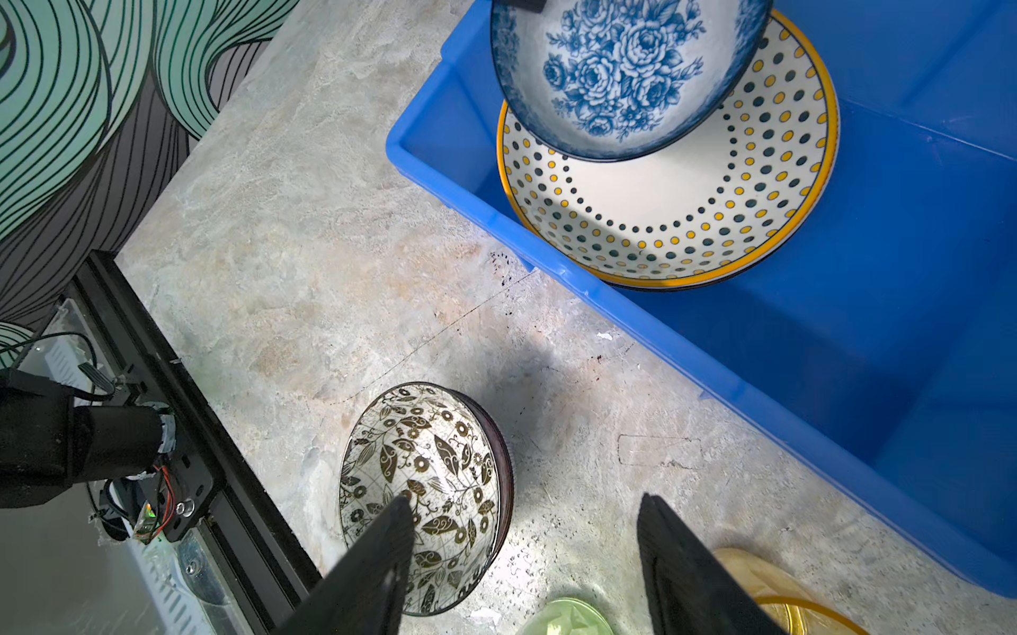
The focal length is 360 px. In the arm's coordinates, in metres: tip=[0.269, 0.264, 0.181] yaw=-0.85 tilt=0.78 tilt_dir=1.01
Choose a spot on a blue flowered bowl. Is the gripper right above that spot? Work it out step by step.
Blue flowered bowl: pixel (616, 73)
Where the gripper would land: (586, 455)
Error right in the image ≈ 0.038 m
Error up in the image ≈ 0.194 m
Image right, in the arm's axes = (cos(yaw), sin(yaw)) = (cos(-0.85), sin(-0.85)) = (0.660, -0.751)
Image up, in the arm's axes = (-sin(yaw), cos(yaw)) = (0.751, 0.660)
Move = error right · image right + error up · image up = 0.038 · (0.660, -0.751) + 0.194 · (0.751, 0.660) = (0.171, 0.100) m
Goal = tip + move = (0.269, 0.264) + (0.171, 0.100) = (0.440, 0.364) m
Length of the move = √(0.171² + 0.100²) = 0.198 m
Lined up (within 0.02 m)? 0.198 ≥ 0.02, so no
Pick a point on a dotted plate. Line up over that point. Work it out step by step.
Dotted plate: pixel (669, 219)
Where the gripper would land: (586, 455)
Error right in the image ≈ 0.067 m
Error up in the image ≈ 0.145 m
Image right, in the arm's axes = (cos(yaw), sin(yaw)) = (cos(-0.85), sin(-0.85)) = (0.660, -0.751)
Image up, in the arm's axes = (-sin(yaw), cos(yaw)) = (0.751, 0.660)
Move = error right · image right + error up · image up = 0.067 · (0.660, -0.751) + 0.145 · (0.751, 0.660) = (0.153, 0.045) m
Goal = tip + move = (0.269, 0.264) + (0.153, 0.045) = (0.422, 0.309) m
Length of the move = √(0.153² + 0.045²) = 0.159 m
Lined up to begin with (within 0.02 m)? 0.159 ≥ 0.02, so no
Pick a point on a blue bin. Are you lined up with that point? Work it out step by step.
Blue bin: pixel (856, 345)
Where the gripper would land: (586, 455)
Error right in the image ≈ 0.169 m
Error up in the image ≈ 0.064 m
Image right, in the arm's axes = (cos(yaw), sin(yaw)) = (cos(-0.85), sin(-0.85)) = (0.660, -0.751)
Image up, in the arm's axes = (-sin(yaw), cos(yaw)) = (0.751, 0.660)
Move = error right · image right + error up · image up = 0.169 · (0.660, -0.751) + 0.064 · (0.751, 0.660) = (0.160, -0.085) m
Goal = tip + move = (0.269, 0.264) + (0.160, -0.085) = (0.429, 0.179) m
Length of the move = √(0.160² + (-0.085)²) = 0.181 m
Lined up (within 0.02 m)? 0.181 ≥ 0.02, so no
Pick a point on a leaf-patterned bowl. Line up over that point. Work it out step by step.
Leaf-patterned bowl: pixel (425, 451)
Where the gripper would land: (586, 455)
Error right in the image ≈ -0.113 m
Error up in the image ≈ 0.003 m
Image right, in the arm's axes = (cos(yaw), sin(yaw)) = (cos(-0.85), sin(-0.85)) = (0.660, -0.751)
Image up, in the arm's axes = (-sin(yaw), cos(yaw)) = (0.751, 0.660)
Move = error right · image right + error up · image up = -0.113 · (0.660, -0.751) + 0.003 · (0.751, 0.660) = (-0.072, 0.087) m
Goal = tip + move = (0.269, 0.264) + (-0.072, 0.087) = (0.197, 0.351) m
Length of the move = √((-0.072)² + 0.087²) = 0.113 m
Lined up to begin with (within 0.02 m)? 0.113 ≥ 0.02, so no
